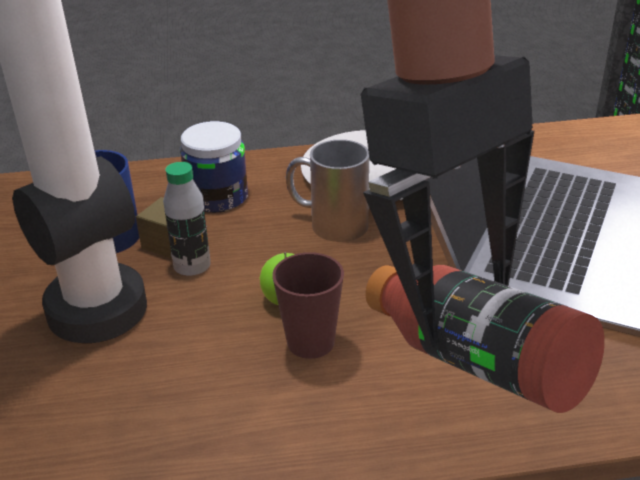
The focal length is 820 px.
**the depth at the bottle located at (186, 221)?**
96.0 cm

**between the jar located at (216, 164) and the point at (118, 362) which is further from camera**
The jar located at (216, 164)

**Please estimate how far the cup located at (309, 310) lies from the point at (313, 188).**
24.4 cm

